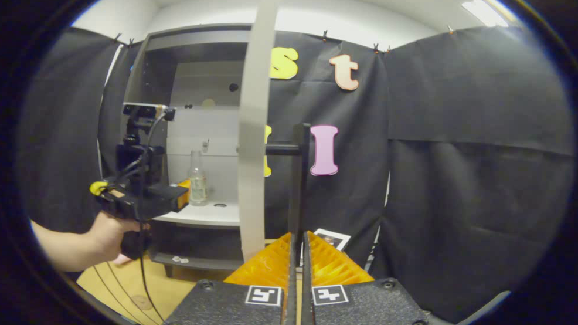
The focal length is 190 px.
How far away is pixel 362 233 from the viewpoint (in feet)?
3.447

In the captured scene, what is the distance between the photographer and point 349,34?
948mm

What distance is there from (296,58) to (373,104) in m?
0.542

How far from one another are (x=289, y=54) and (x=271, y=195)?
2.937 feet

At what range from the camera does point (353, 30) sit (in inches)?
37.42

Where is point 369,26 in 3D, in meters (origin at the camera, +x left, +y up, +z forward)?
(-0.598, 1.165, 0.962)

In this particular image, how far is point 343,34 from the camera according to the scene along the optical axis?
943mm

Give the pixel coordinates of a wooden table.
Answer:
[123,292]

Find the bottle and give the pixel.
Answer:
(197, 178)

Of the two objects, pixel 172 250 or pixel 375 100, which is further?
pixel 375 100

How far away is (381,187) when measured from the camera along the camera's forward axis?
103.5 cm

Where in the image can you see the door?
[258, 116]

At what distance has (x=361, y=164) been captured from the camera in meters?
1.010

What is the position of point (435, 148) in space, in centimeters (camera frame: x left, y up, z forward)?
(-74.5, 7.9, 74.2)

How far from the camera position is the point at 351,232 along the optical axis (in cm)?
104.0

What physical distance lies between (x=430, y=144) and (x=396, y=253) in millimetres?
762

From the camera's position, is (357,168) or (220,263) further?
(357,168)

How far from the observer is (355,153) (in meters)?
1.002

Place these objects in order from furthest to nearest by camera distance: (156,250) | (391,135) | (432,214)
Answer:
(391,135) > (432,214) > (156,250)

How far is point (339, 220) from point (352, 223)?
3.62 inches
